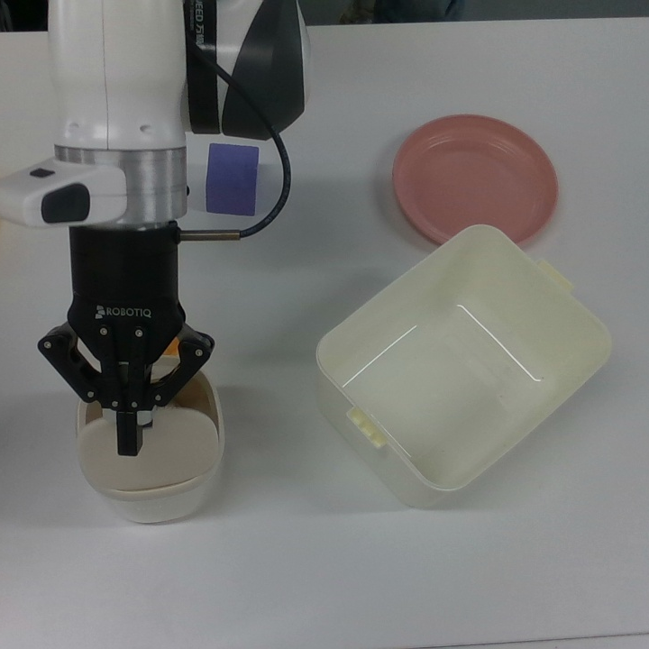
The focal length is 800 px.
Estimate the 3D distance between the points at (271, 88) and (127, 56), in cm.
12.0
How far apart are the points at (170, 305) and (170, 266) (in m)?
0.029
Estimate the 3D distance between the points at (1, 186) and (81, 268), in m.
0.075
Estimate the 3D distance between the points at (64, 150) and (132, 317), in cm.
12.4
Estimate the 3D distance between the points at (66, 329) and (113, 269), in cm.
7.8
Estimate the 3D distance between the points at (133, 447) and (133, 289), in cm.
13.0
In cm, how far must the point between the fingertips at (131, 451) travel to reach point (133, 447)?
1.5
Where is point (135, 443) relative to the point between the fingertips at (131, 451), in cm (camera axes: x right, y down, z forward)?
0.6, -0.8, -1.4
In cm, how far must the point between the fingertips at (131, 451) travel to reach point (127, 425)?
2.9
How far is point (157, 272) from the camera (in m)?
0.543
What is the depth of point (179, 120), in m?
0.532
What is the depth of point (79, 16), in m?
0.483
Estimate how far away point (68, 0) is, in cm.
48.4
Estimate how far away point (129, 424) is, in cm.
59.3
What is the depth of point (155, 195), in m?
0.520
